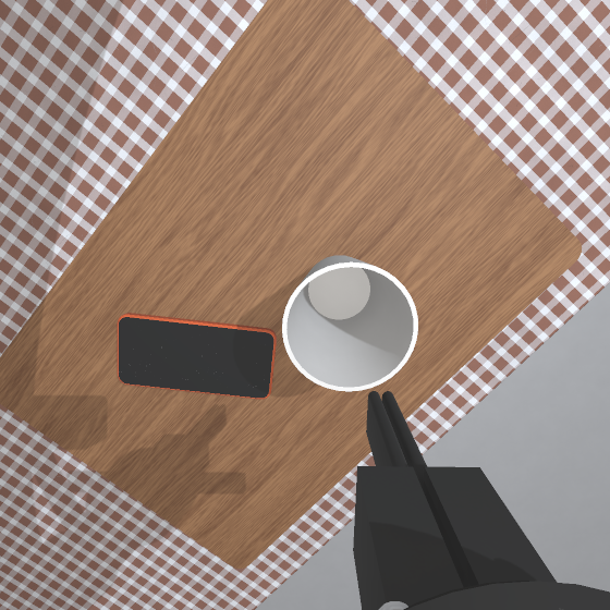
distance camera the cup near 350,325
The cup near 350,325 sits about 36.8 centimetres away.

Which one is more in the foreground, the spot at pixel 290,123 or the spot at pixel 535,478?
I'd say the spot at pixel 290,123.

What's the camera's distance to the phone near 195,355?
The camera is 38.9 centimetres from the phone near 195,355.

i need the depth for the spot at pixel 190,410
I'd say 41.3 centimetres.

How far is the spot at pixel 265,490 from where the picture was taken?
43.6 centimetres from the camera.

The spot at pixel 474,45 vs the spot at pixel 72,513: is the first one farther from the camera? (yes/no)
No.

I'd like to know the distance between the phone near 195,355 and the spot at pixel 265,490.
Roughly 16.1 centimetres in a straight line.

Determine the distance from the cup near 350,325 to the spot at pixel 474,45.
About 23.8 centimetres apart.

